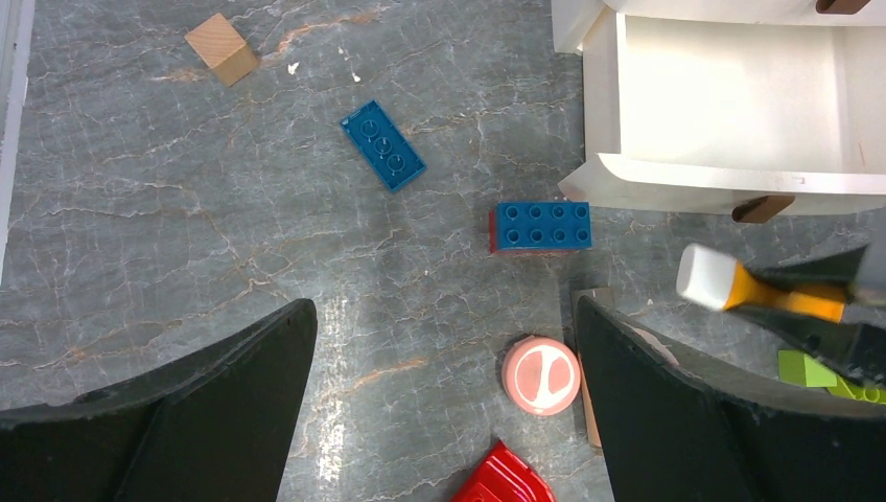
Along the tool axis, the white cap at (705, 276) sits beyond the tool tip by 7.8 cm.
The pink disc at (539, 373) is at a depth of 31.7 cm.
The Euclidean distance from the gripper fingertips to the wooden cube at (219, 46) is 27.2 cm.
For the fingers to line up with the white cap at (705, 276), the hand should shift 15.6 cm to the right.
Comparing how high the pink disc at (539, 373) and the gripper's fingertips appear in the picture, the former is lower.
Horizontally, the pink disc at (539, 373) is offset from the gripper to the right.
